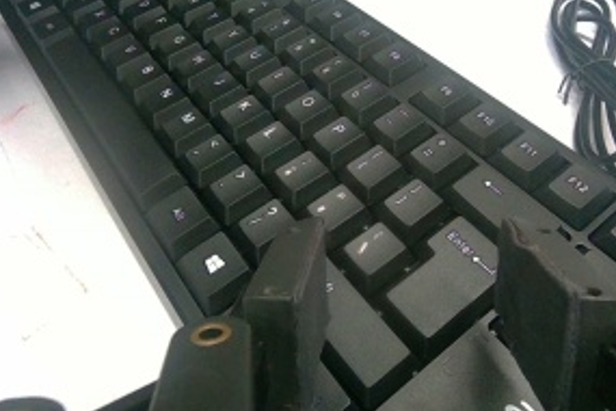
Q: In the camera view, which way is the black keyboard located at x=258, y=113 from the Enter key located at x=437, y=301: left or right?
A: Left.
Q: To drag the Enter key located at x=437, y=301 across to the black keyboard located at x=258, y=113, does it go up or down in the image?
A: Up.
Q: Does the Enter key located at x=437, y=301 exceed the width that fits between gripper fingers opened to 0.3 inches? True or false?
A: True.
